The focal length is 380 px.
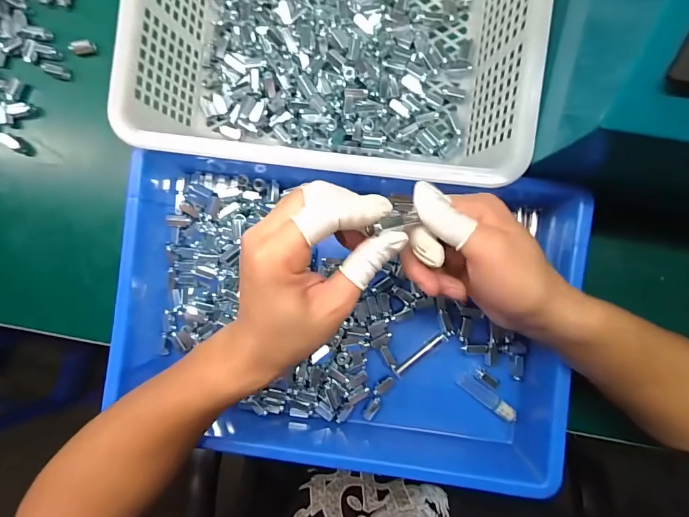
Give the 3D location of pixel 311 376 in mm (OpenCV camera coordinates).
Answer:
(-30, 108, 351)

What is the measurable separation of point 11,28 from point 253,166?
0.286 metres

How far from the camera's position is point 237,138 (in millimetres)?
363

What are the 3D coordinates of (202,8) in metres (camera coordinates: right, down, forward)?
(-0.134, -0.236, 0.359)

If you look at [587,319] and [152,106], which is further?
[152,106]

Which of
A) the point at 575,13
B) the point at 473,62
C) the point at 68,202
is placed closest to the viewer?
the point at 575,13

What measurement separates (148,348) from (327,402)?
170mm

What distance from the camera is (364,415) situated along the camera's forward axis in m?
0.357

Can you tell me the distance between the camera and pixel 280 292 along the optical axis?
0.201 meters

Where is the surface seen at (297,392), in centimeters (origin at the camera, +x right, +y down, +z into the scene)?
(-4.3, 12.2, 34.9)

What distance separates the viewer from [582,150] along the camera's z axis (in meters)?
0.315

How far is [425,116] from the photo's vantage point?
35.7 centimetres

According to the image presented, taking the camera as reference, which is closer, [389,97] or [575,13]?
[575,13]

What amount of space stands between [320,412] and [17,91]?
1.415 feet

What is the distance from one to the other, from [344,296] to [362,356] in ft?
0.513

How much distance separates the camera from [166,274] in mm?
357

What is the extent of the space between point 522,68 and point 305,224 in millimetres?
217

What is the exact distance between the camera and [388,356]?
357 millimetres

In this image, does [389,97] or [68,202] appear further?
[68,202]

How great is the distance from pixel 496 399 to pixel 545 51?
0.287 m

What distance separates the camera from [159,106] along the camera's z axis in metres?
0.325

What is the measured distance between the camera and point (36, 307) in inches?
19.67

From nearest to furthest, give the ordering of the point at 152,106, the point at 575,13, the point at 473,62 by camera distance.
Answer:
the point at 575,13, the point at 152,106, the point at 473,62
